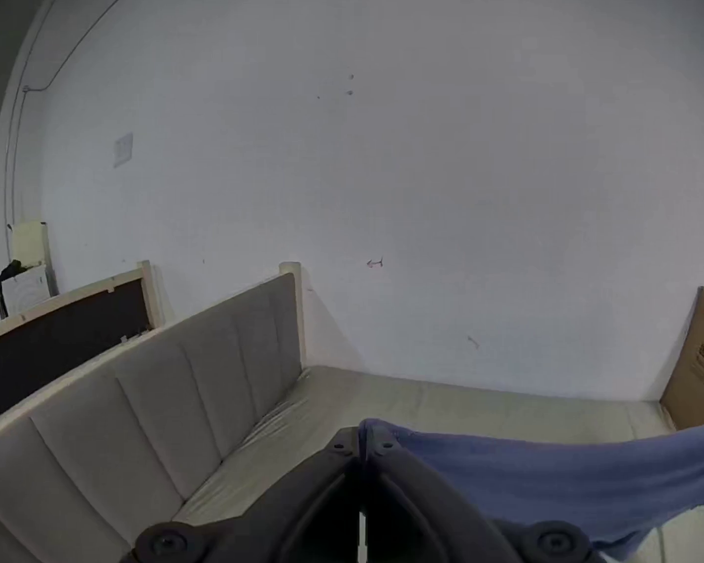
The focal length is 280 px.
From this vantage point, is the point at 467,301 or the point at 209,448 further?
the point at 467,301

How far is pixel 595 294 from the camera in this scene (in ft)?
2.142

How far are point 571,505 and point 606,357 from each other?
0.553m

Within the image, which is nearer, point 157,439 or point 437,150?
point 157,439

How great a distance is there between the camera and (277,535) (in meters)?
0.044

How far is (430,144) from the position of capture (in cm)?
72.4

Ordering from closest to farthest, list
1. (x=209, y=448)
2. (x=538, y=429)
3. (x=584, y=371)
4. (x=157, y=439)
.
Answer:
(x=157, y=439)
(x=209, y=448)
(x=538, y=429)
(x=584, y=371)

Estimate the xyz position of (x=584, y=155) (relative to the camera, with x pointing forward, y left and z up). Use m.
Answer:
(0.576, -0.657, 0.390)

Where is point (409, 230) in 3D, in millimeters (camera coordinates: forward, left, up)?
(803, -166, 151)

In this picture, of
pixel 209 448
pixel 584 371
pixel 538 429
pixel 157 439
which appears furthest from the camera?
pixel 584 371

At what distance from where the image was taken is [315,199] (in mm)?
867

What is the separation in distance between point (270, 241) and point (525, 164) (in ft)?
2.748

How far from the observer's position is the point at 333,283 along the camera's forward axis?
91.7cm

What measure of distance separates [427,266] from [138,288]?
4.315 feet

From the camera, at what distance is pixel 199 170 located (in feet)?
3.181

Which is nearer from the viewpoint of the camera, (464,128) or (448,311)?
(464,128)

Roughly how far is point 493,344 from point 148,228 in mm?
1550

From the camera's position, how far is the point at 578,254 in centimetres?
65.2

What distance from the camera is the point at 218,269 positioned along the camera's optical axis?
3.452 feet

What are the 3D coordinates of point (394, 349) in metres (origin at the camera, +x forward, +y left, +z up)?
(0.908, -0.142, -0.226)

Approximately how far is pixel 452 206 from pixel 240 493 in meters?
0.893

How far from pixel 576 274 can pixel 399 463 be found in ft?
2.910

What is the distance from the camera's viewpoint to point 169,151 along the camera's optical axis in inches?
39.15
